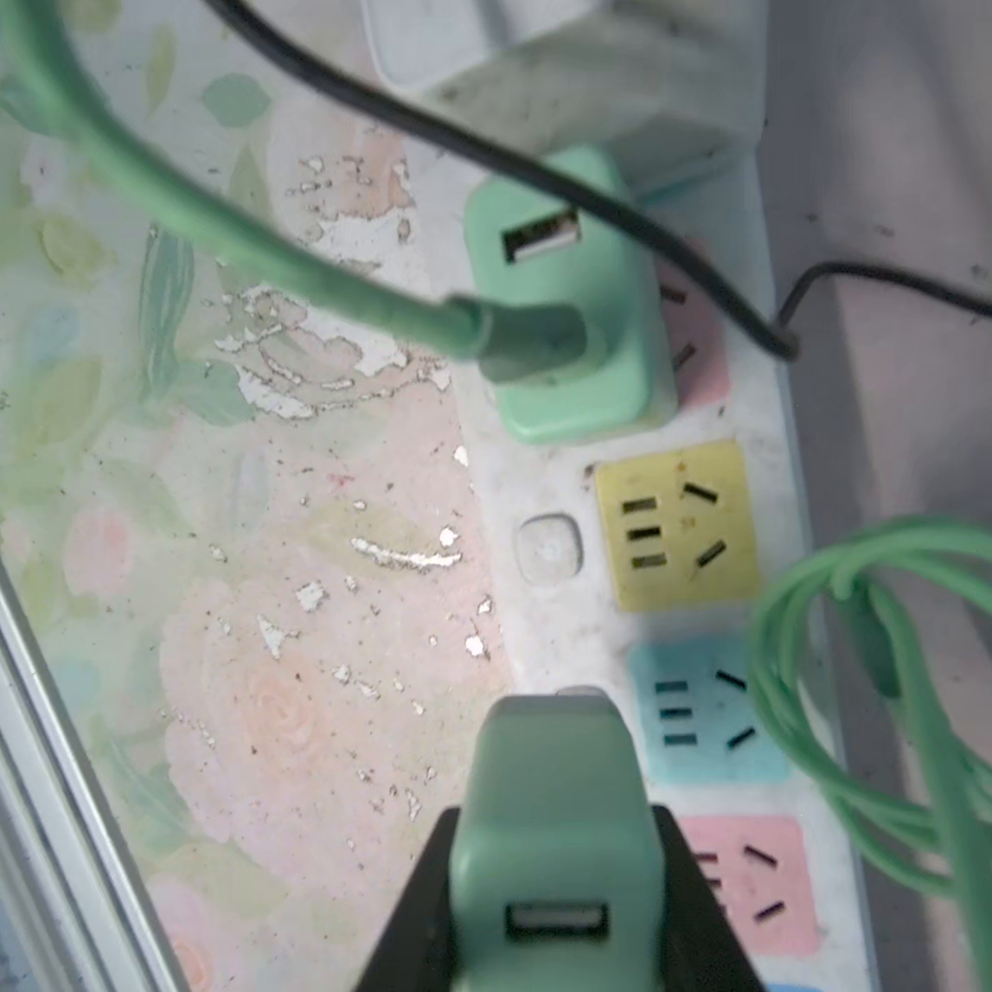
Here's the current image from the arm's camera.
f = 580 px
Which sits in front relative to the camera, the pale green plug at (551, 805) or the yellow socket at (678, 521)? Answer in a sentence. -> Of the yellow socket at (678, 521) and the pale green plug at (551, 805), the one nearer the lens is the pale green plug.
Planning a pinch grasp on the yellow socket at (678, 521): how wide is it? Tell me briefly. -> Width-wise, the yellow socket at (678, 521) comes in at 0.034 m.
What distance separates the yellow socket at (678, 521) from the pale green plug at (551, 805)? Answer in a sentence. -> The distance separating the yellow socket at (678, 521) and the pale green plug at (551, 805) is roughly 0.075 m.
